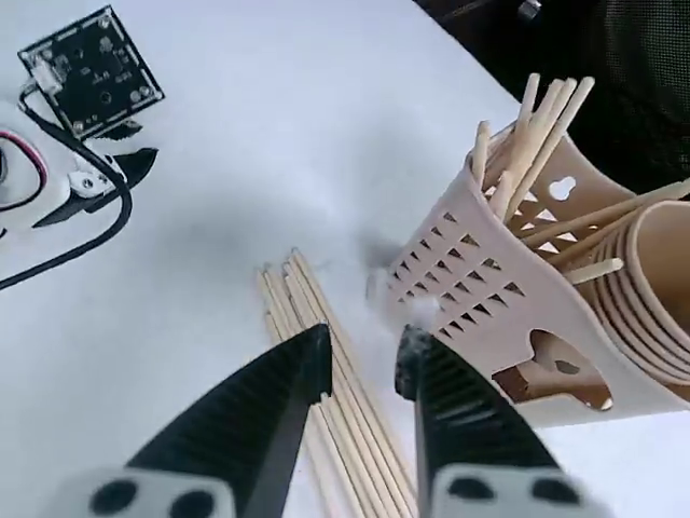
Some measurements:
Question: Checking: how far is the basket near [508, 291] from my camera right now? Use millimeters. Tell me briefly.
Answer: About 232 mm from the camera.

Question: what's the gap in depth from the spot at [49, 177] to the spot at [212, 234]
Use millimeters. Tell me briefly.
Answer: By about 127 mm.

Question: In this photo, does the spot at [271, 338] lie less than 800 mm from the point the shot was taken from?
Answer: Yes.

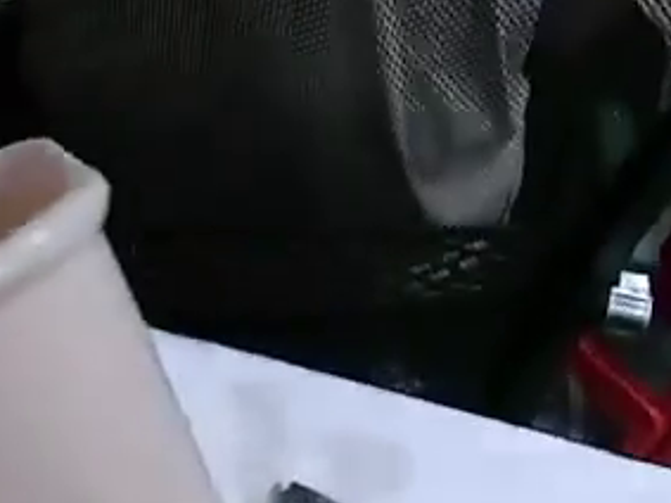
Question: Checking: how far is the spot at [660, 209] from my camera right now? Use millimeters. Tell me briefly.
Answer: About 609 mm from the camera.

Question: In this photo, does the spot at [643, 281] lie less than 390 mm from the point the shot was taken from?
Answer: No.

